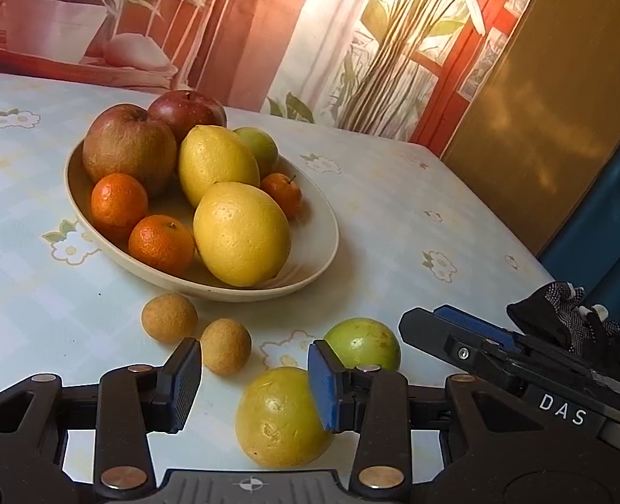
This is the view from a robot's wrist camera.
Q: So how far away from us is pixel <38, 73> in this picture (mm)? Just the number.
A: 449
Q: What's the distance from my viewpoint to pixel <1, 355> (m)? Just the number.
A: 0.163
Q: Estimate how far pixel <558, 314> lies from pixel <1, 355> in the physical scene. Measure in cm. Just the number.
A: 45.5
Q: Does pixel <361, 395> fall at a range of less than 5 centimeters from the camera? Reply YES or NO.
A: NO
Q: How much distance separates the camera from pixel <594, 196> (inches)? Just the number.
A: 29.5
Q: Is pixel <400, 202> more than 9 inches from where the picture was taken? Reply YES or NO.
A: YES
